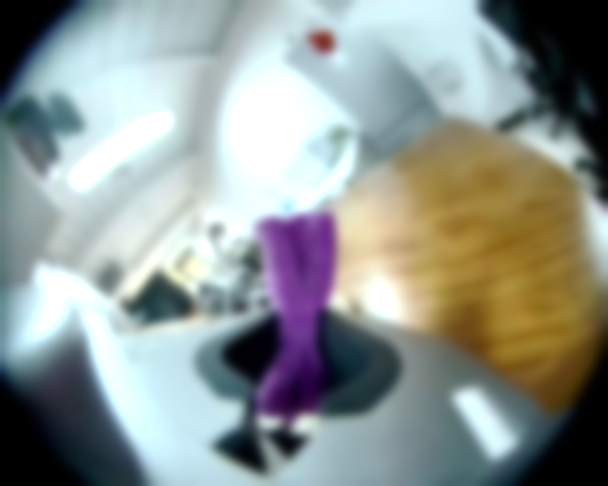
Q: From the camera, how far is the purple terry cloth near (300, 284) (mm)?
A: 96 millimetres
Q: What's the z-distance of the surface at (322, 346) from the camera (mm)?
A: 92 millimetres
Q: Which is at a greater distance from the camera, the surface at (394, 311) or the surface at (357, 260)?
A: The surface at (357, 260)
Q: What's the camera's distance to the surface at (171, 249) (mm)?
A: 3777 millimetres
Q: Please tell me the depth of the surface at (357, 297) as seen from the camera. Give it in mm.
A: 205 millimetres
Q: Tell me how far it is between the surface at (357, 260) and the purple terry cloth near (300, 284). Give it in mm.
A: 192 millimetres
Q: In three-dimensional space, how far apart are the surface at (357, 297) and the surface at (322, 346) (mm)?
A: 133 millimetres
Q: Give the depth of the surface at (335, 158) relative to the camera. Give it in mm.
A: 1109 millimetres
